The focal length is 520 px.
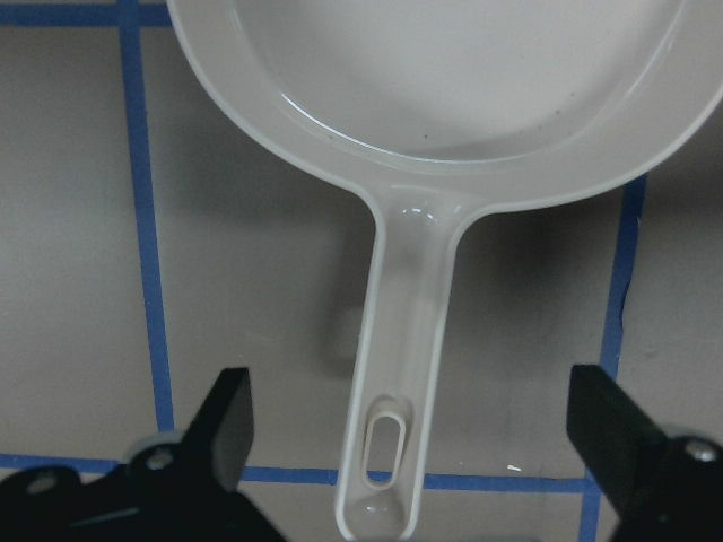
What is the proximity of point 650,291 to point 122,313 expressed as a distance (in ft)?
0.886

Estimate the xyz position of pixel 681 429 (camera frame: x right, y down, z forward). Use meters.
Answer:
(0.163, 0.083, 0.269)

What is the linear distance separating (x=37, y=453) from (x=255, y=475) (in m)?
0.123

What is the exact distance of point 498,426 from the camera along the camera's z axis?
0.274 m

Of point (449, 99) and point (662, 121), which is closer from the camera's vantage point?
point (662, 121)

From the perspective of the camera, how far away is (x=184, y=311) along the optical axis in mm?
273

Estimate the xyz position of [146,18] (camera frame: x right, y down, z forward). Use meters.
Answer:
(-0.105, -0.119, 0.247)

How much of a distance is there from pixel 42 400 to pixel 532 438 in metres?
0.265

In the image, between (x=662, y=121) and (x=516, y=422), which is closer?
(x=662, y=121)

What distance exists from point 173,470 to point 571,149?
201 mm

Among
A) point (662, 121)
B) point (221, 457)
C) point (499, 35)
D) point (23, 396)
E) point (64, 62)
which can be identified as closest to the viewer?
point (221, 457)

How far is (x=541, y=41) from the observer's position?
228 millimetres

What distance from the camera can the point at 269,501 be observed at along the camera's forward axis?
28.7 cm

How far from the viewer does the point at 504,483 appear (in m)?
0.280

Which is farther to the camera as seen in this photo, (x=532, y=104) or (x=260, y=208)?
(x=260, y=208)

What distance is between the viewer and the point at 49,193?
26.7cm

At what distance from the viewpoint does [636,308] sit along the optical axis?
261 mm

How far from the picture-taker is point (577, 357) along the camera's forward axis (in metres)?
0.267

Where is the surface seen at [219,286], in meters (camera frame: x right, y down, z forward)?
(-0.076, 0.009, 0.270)

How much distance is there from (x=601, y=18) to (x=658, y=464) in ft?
0.651

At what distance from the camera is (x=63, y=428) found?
0.287 m

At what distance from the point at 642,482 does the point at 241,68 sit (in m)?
0.203

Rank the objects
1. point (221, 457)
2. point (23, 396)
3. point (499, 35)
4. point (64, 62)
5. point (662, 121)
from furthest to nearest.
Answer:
point (23, 396) > point (64, 62) > point (499, 35) > point (662, 121) > point (221, 457)
